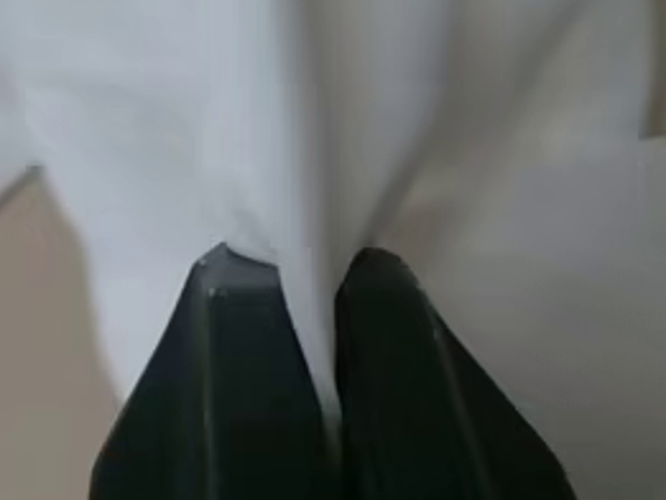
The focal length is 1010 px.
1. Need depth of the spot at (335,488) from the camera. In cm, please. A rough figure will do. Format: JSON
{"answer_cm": 6}
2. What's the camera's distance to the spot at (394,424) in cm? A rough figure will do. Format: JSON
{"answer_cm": 7}
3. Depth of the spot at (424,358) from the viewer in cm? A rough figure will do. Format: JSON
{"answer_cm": 7}
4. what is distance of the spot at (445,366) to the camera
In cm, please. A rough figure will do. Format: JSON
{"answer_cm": 7}
